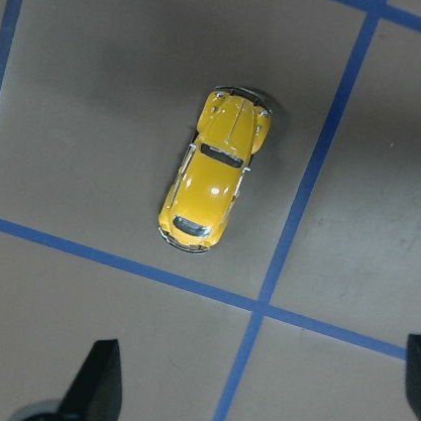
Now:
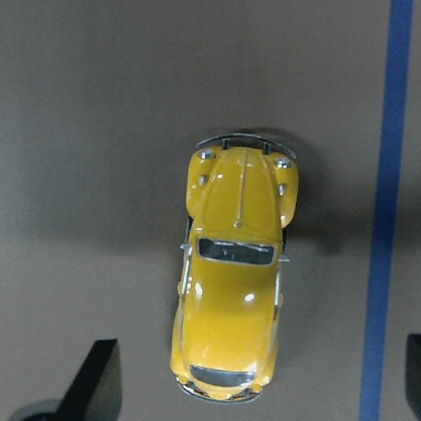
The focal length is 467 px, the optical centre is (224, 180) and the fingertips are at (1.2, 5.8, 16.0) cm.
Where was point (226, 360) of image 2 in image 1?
[197, 217]
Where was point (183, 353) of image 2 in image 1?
[170, 210]
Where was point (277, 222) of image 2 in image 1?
[249, 147]
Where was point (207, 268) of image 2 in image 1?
[202, 160]
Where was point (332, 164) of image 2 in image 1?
[293, 123]
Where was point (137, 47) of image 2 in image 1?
[196, 13]
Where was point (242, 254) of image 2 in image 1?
[225, 159]
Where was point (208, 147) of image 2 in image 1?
[221, 91]
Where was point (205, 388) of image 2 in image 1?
[177, 234]
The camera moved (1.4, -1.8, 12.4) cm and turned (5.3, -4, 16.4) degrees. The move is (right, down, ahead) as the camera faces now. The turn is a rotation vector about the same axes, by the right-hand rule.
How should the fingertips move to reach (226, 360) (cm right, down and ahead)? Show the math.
In image 1: (197, 217)
Lens distortion: small
Corrected for the turn = (197, 217) rotated by (-5.3, 4, -16.4) degrees = (247, 262)
Disparity in y = 262 - 360 = -98 px
Pixels from centre = 262 - 180 = 82 px
Depth = (focal length * move down - pixels from centre * move ahead) / disparity = (467 * (-1.8) - 82 * 12.4) / (-98) = (-840.6 - 1016.8) / (-98) = -1857.4 / (-98) = 19.0 cm
Right of the camera = (x - centre x) * depth / focal length = (226 - 224) * 19.0 / 467 = 0.1 cm
Down from the camera = (y - centre y) * depth / focal length = (360 - 180) * 19.0 / 467 = 7.3 cm
From the fingertips = (right, down, depth) - fingertips = (0.1, 7.3, 19.0) - (1.2, 5.8, 16.0) = (-1.1, 1.5, 3.0) cm
If I closed now, would that point be between the fingertips? no
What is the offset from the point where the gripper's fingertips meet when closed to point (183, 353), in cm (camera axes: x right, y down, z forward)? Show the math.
In image 1: (170, 210)
Lens distortion: small
Corrected for the turn = (170, 210) rotated by (-5.3, 4, -16.4) degrees = (219, 262)
Disparity in y = 262 - 353 = -91 px
Pixels from centre = 262 - 180 = 82 px
Depth = (focal length * move down - pixels from centre * move ahead) / disparity = (467 * (-1.8) - 82 * 12.4) / (-91) = (-840.6 - 1016.8) / (-91) = -1857.4 / (-91) = 20.4 cm
Right of the camera = (x - centre x) * depth / focal length = (183 - 224) * 20.4 / 467 = -1.8 cm
Down from the camera = (y - centre y) * depth / focal length = (353 - 180) * 20.4 / 467 = 7.6 cm
From the fingertips = (right, down, depth) - fingertips = (-1.8, 7.6, 20.4) - (1.2, 5.8, 16.0) = (-3.0, 1.8, 4.4) cm
If I closed now, would that point be between the fingertips? no
